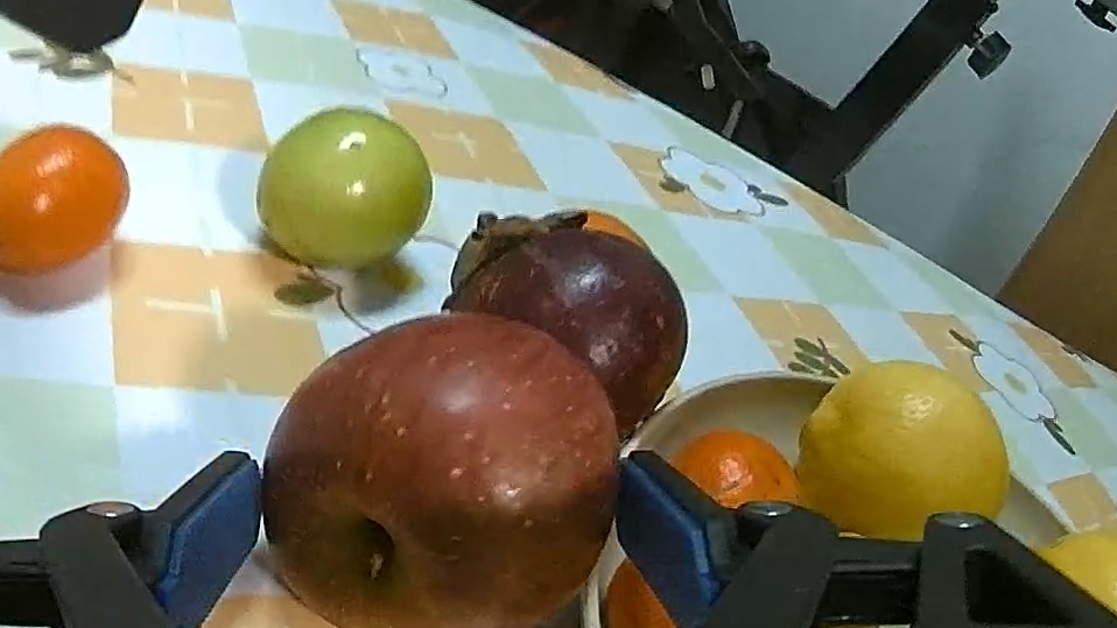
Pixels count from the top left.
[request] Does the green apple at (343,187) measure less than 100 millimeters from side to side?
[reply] yes
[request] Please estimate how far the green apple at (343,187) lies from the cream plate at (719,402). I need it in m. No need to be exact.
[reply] 0.12 meters
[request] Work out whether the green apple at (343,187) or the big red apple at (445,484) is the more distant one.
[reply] the green apple
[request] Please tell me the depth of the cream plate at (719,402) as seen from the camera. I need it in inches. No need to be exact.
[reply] 9 inches
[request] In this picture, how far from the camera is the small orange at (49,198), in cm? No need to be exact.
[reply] 20 centimeters
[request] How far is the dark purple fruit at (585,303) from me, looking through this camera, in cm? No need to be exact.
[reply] 19 centimeters
